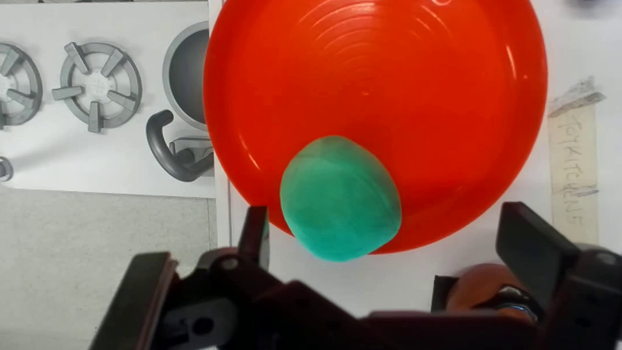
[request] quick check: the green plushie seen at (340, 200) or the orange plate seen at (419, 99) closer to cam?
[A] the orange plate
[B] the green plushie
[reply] B
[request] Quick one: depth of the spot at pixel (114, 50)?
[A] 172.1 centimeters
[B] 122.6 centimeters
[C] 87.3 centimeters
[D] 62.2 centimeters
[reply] D
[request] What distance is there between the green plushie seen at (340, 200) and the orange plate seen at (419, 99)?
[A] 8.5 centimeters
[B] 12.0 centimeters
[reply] A
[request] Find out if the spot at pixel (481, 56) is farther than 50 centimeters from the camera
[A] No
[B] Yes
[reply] A
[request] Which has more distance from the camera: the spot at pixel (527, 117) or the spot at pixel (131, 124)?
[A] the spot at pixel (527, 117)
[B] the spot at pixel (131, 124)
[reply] B
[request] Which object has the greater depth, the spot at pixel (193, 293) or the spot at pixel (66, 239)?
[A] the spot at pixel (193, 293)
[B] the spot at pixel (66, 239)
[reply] B
